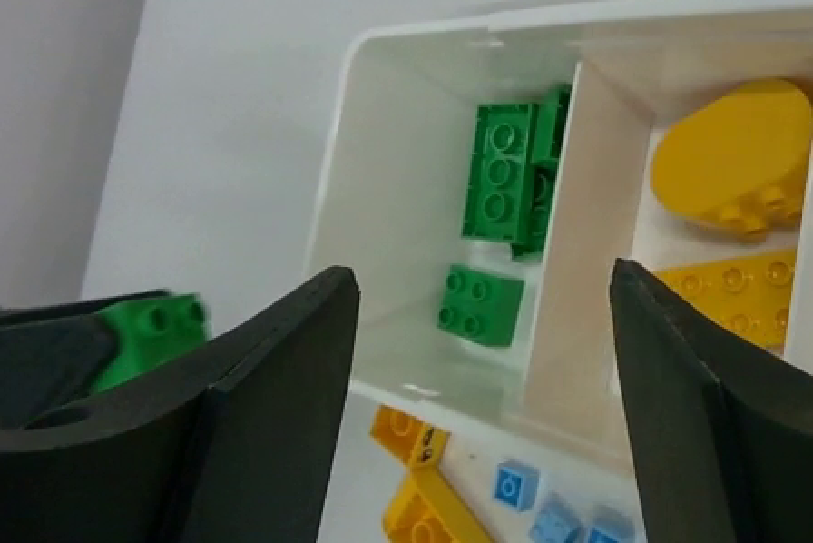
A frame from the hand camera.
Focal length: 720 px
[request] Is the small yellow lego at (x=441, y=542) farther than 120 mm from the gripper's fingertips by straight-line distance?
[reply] Yes.
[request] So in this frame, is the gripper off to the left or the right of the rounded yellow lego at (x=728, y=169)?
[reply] Left.
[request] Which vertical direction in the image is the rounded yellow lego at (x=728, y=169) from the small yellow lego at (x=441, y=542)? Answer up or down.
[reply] Up.
